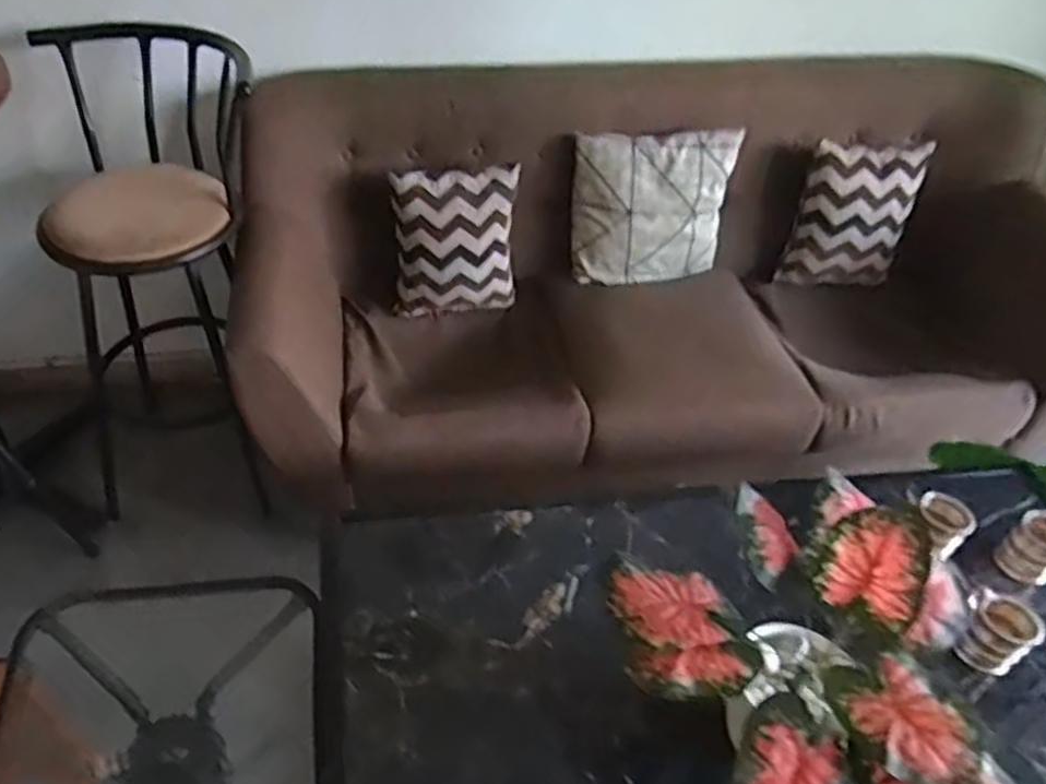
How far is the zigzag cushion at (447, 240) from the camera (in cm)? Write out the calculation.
Edges: (454, 170), (454, 315)
True size ~ 32.7 cm
Size in pixels = 315 - 170 = 145 px
Focal length ~ 770 px
Depth = focal length * true size / size in pixels = 770 * 32.7 / 145 = 173.6 cm
